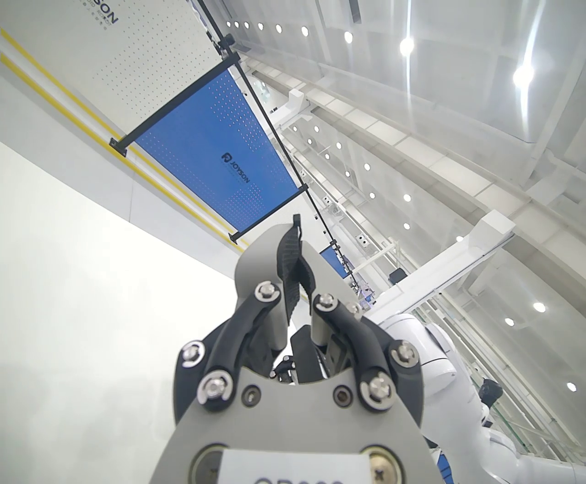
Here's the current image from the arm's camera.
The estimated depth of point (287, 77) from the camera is 6.121 metres.
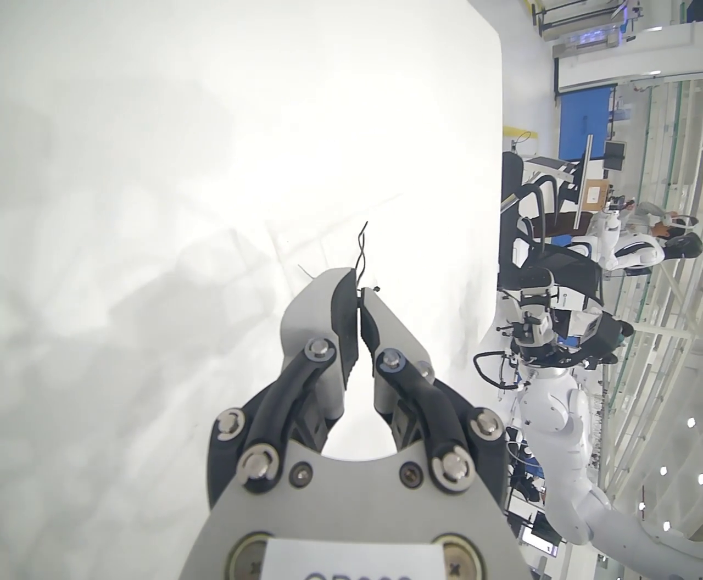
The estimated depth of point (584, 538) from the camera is 0.450 metres.
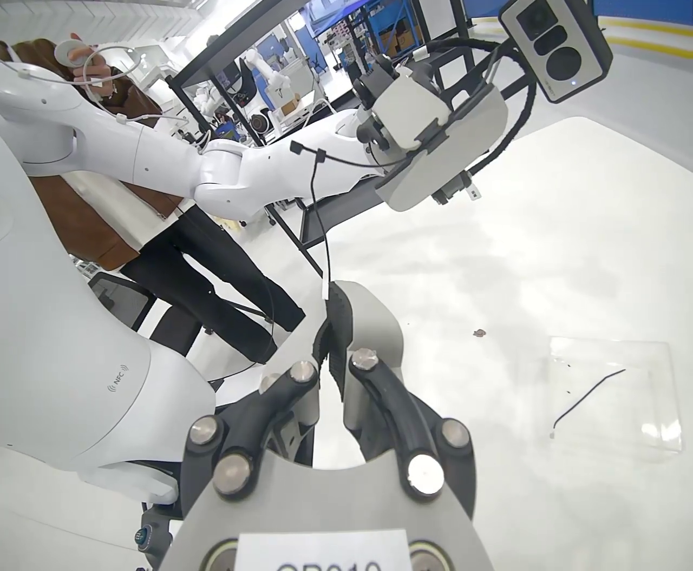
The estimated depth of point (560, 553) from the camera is 0.177 metres.
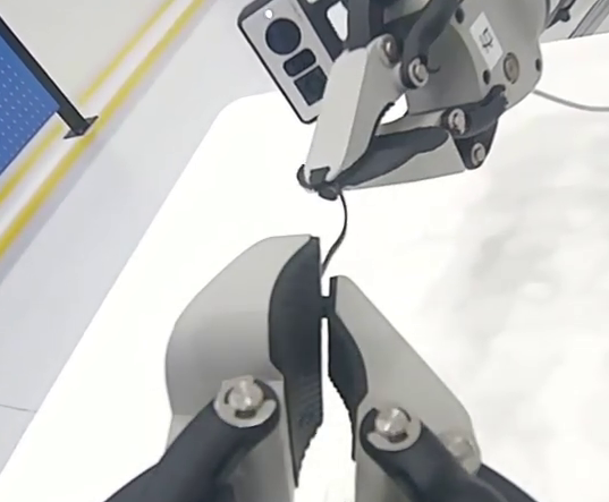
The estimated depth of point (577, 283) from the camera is 0.347 metres.
